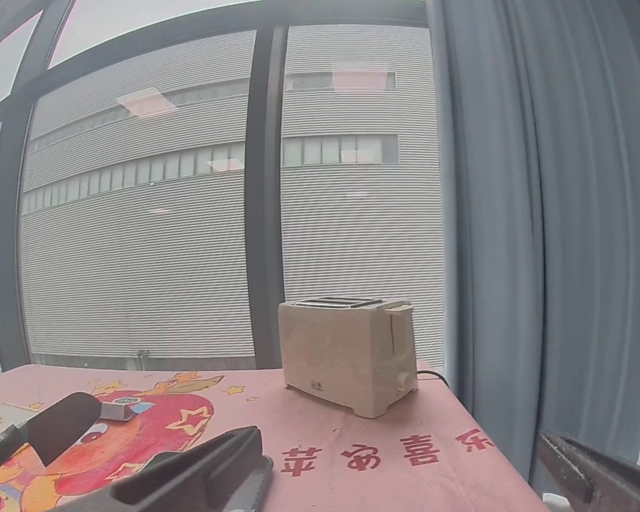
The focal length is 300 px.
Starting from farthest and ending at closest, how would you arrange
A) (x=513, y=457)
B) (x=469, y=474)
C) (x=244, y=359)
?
(x=244, y=359) → (x=513, y=457) → (x=469, y=474)

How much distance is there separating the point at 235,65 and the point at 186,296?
920mm

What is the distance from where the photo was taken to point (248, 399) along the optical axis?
50.0 centimetres

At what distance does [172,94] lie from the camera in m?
1.157

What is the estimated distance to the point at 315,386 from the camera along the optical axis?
465 millimetres

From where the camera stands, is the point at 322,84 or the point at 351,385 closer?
the point at 351,385

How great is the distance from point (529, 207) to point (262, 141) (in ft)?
2.664

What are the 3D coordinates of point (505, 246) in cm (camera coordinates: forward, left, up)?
(64.5, -45.4, 3.3)

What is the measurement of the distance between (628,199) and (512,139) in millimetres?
523

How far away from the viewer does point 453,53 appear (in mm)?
735

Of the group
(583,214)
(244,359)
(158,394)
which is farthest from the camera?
(244,359)

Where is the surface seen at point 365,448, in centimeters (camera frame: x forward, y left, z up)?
(31.3, -4.4, -23.2)

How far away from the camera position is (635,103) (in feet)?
2.066

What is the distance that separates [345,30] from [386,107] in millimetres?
368

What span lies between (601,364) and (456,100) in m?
0.984

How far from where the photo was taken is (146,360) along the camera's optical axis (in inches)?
45.95

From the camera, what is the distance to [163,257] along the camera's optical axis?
1151mm

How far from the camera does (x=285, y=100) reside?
3.346 feet

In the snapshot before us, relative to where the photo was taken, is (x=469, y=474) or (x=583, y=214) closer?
(x=469, y=474)

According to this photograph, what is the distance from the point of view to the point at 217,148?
1124 mm

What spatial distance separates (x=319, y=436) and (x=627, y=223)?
1.108 metres

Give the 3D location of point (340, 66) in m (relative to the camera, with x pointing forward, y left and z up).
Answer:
(0.997, -0.040, 0.687)

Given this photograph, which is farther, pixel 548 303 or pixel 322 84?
pixel 322 84
